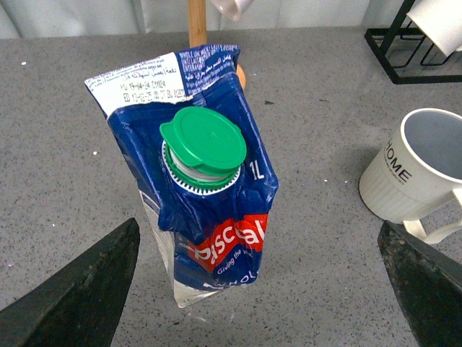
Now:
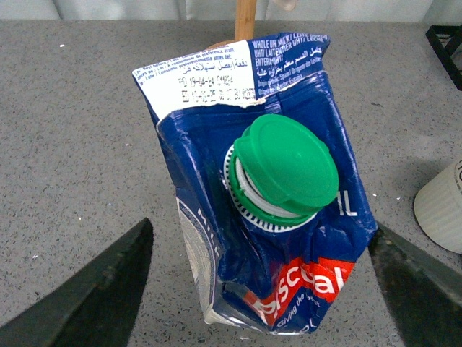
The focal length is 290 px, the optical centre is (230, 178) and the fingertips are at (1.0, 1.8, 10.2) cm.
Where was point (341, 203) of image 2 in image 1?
[254, 170]
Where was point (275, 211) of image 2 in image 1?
[199, 177]
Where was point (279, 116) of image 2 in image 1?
[198, 108]
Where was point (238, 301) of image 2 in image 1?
[184, 255]
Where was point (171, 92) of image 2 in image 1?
[115, 95]
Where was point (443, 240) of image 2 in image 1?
[383, 213]
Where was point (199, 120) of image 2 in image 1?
[138, 114]
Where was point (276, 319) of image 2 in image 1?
[214, 266]
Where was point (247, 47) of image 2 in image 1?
[174, 57]
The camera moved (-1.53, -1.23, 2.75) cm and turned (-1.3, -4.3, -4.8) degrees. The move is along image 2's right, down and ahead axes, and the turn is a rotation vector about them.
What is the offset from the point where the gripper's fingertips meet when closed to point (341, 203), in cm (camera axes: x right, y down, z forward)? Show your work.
In image 1: (254, 170)
Lens distortion: small
Corrected for the turn = (254, 170) rotated by (1.3, 4.3, 4.8) degrees = (277, 166)
Parallax in x = 277 - 341 = -64 px
Pixels from centre = 277 - 230 = 47 px
Depth = (focal length * move right - pixels from centre * move ahead) / parallax = (290 * (-1.53) - 47 * 2.75) / (-64) = (-443.7 - 129.25) / (-64) = -572.95 / (-64) = 9.0 cm
Right of the camera = (x - centre x) * depth / focal length = (341 - 230) * 9.0 / 290 = 3.4 cm
Down from the camera = (y - centre y) * depth / focal length = (203 - 178) * 9.0 / 290 = 0.8 cm
Offset = (right, down, depth) - fingertips = (3.4, 0.8, 9.0) - (1.0, 1.8, 10.2) = (2.4, -1.0, -1.2) cm
Between the fingers? maybe
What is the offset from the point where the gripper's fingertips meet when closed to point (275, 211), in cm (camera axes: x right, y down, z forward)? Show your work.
In image 1: (199, 177)
Lens distortion: small
Corrected for the turn = (199, 177) rotated by (1.3, 4.3, 4.8) degrees = (221, 169)
Parallax in x = 221 - 275 = -54 px
Pixels from centre = 221 - 230 = -9 px
Depth = (focal length * move right - pixels from centre * move ahead) / parallax = (290 * (-1.53) - (-9) * 2.75) / (-54) = (-443.7 - (-24.75)) / (-54) = -418.95 / (-54) = 7.8 cm
Right of the camera = (x - centre x) * depth / focal length = (275 - 230) * 7.8 / 290 = 1.2 cm
Down from the camera = (y - centre y) * depth / focal length = (211 - 178) * 7.8 / 290 = 0.9 cm
Offset = (right, down, depth) - fingertips = (1.2, 0.9, 7.8) - (1.0, 1.8, 10.2) = (0.2, -0.9, -2.4) cm
Between the fingers? no
